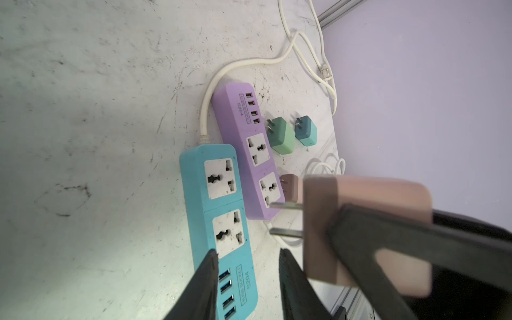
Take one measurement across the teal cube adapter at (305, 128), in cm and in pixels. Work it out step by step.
Real size ≈ 5.7 cm
Edges: (304, 116), (307, 146)
Size in the image = √((307 - 304)² + (146 - 116)²) = 30 px
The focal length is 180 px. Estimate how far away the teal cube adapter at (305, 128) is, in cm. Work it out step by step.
Depth = focal length · real size / size in the image = 180 · 5.7 / 30 = 34.2 cm
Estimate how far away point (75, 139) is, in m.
0.127
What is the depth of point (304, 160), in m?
0.371
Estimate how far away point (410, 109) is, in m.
0.478
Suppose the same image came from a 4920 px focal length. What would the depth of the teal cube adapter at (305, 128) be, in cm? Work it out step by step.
Depth = focal length · real size / size in the image = 4920 · 5.7 / 30 = 934.8 cm
